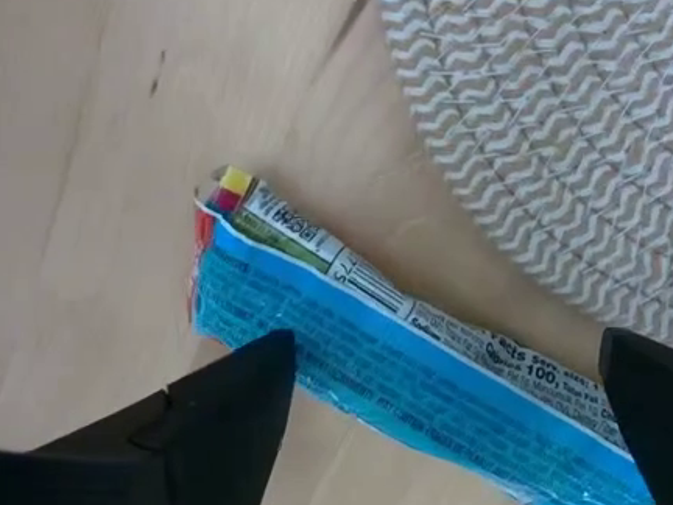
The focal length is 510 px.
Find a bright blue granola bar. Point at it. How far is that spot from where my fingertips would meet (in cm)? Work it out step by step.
Where the fingertips would meet: pixel (432, 349), depth ≈ 11.0 cm
Bright blue granola bar: pixel (413, 373), depth ≈ 11.1 cm
Ahead = object depth - fingertip depth = 11.1 - 11.0 = 0.1 cm
Right of the fingertips ≈ -0.4 cm
Down from the fingertips ≈ 0.6 cm
Straight-line distance = sqrt(ahead^2 + right^2 + down^2) = sqrt(0.1^2 + (-0.4)^2 + 0.6^2) = 0.7 cm
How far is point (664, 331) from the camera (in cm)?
11.9
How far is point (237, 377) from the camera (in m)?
0.079
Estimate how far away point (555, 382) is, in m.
0.115
